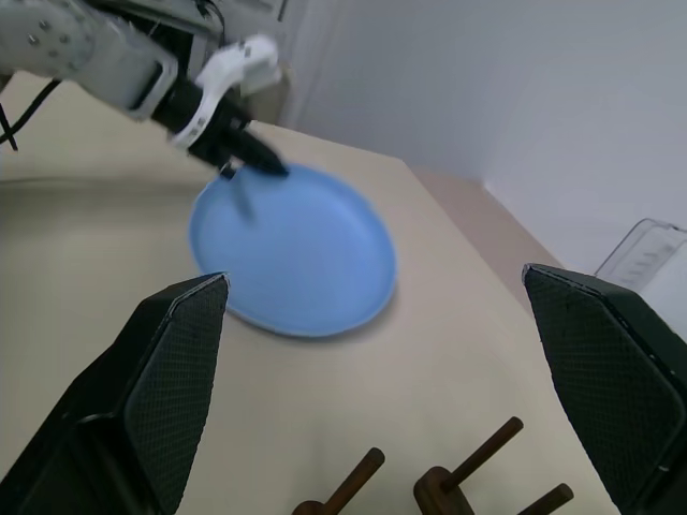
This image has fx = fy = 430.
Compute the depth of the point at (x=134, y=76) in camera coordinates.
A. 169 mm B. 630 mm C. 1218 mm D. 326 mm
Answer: D. 326 mm
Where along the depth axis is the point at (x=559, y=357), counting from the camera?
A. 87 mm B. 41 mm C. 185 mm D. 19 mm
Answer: A. 87 mm
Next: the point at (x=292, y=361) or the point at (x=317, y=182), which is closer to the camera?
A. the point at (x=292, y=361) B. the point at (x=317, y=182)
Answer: A. the point at (x=292, y=361)
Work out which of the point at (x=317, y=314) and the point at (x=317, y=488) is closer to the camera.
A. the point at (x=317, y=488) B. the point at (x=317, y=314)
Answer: A. the point at (x=317, y=488)
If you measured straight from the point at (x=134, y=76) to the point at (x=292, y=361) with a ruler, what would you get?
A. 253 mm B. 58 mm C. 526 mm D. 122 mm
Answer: A. 253 mm
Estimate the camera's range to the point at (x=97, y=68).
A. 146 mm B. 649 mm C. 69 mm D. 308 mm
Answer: D. 308 mm
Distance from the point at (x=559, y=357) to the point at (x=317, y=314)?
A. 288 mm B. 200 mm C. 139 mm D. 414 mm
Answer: A. 288 mm
